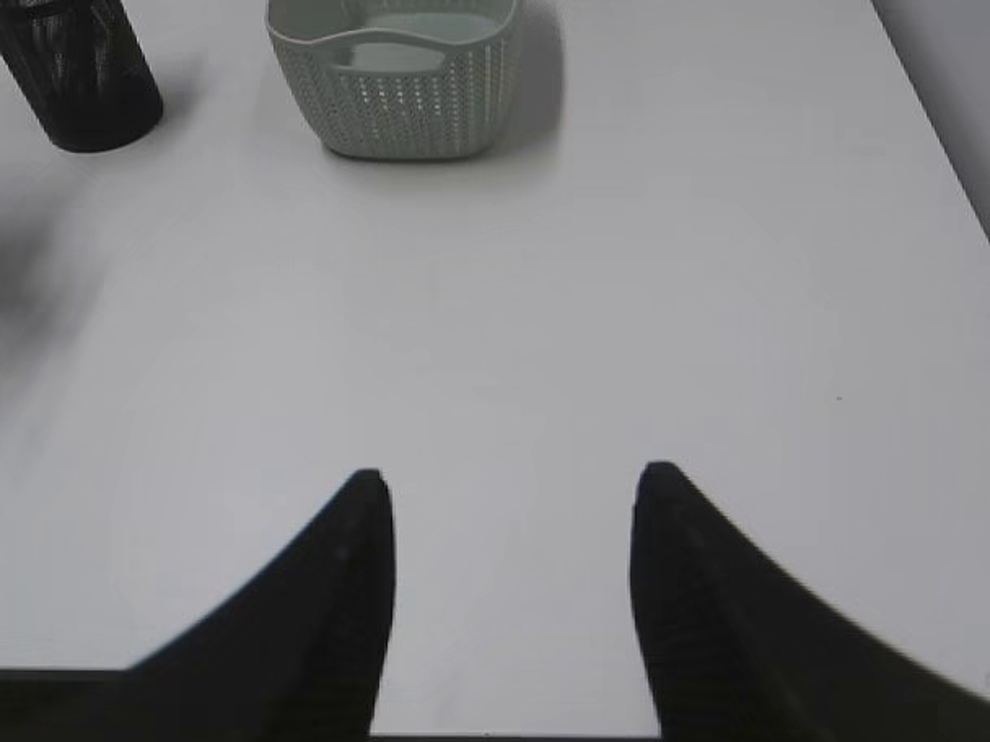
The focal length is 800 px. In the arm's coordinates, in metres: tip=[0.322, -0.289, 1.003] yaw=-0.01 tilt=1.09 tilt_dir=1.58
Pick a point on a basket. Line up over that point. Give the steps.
Basket: pixel (396, 80)
Where the gripper would land: below the picture
Error right in the picture: about -0.069 m
Error up in the picture: about 0.354 m
Picture right, in the arm's axes = (cos(yaw), sin(yaw)) = (cos(-0.01), sin(-0.01)) = (1.000, -0.010)
Picture up, in the arm's axes = (-sin(yaw), cos(yaw)) = (0.010, 1.000)
Move = error right * picture right + error up * picture up = -0.069 * (1.000, -0.010) + 0.354 * (0.010, 1.000) = (-0.065, 0.355) m
New position = tip + move = (0.322, -0.289) + (-0.065, 0.355) = (0.257, 0.066) m
Length of the move = sqrt((-0.065)^2 + 0.355^2) = 0.361 m
Lined up already (within 0.02 m)? 0.361 >= 0.02, so no
